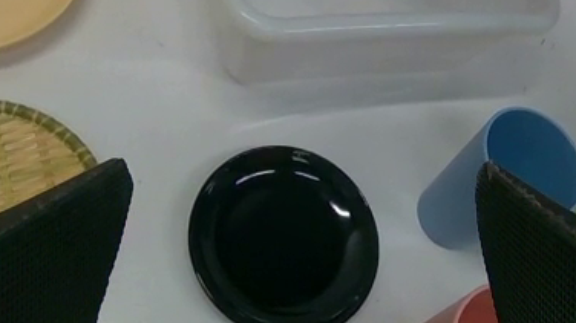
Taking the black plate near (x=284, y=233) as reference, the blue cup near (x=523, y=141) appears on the right side in the photo.
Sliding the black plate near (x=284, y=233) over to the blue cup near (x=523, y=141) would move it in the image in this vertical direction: up.
